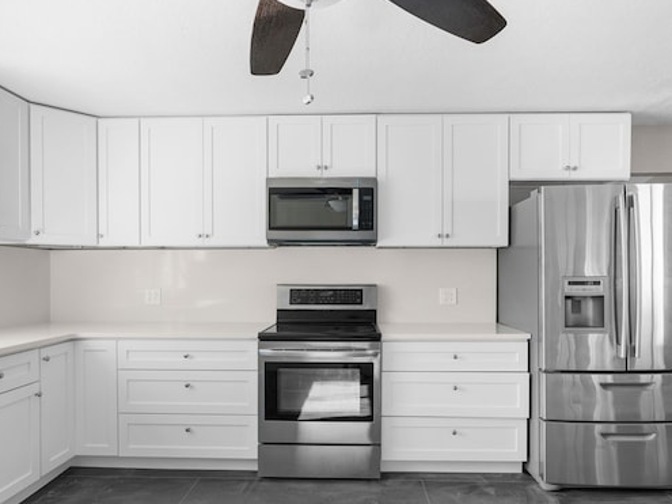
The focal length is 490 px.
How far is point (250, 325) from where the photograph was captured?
3470 mm

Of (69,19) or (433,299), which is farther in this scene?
(433,299)

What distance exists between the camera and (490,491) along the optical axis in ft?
8.97

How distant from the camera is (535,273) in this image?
2.82m

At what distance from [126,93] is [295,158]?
41.8 inches

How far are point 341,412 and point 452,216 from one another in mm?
1423

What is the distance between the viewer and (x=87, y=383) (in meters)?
2.97

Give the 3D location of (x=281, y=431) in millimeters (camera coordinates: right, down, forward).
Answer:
(-318, 1053, 2888)

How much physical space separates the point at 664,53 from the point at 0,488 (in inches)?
149

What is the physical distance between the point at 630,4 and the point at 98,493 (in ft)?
11.3

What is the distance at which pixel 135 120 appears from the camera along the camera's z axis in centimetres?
334

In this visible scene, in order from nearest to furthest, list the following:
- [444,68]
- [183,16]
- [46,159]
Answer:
[183,16] < [444,68] < [46,159]

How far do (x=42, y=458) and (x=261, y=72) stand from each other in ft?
7.72

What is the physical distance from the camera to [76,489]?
108 inches

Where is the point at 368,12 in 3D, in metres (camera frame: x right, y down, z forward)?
(0.13, -0.95, 1.99)

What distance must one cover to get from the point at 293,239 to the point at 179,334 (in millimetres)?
904

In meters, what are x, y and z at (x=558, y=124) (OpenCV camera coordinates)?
(1.44, -0.82, 3.21)

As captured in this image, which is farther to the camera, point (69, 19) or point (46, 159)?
point (46, 159)

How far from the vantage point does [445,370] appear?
2926 mm

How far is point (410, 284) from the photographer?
359 cm

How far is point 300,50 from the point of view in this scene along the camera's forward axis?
2354 millimetres

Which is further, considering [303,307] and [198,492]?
[303,307]

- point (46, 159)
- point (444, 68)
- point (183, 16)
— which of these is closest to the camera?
point (183, 16)
